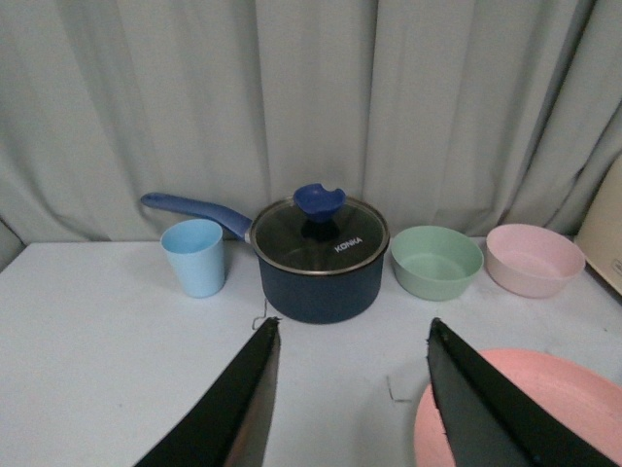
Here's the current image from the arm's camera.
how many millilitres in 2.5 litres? 2.5 litres is 2,500 millilitres.
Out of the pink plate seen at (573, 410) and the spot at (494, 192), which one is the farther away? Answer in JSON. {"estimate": "spot at (494, 192)"}
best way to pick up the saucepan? Grip its long handle, keep it level
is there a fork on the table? No, no fork in view
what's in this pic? A wrist-camera view of a white table with a light blue cup, a lidded dark blue saucepan, green and pink bowls and a pink plate in front of a grey curtain.
